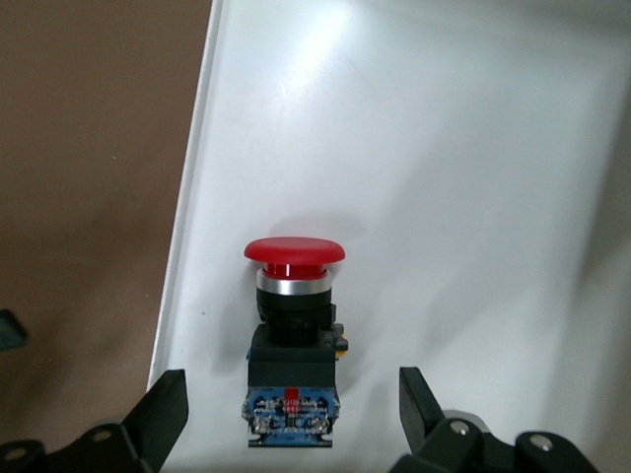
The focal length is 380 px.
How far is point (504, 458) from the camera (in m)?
0.100
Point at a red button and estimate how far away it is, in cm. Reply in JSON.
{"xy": [290, 256], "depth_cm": 19.8}
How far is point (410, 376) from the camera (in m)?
0.142
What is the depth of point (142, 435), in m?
0.114
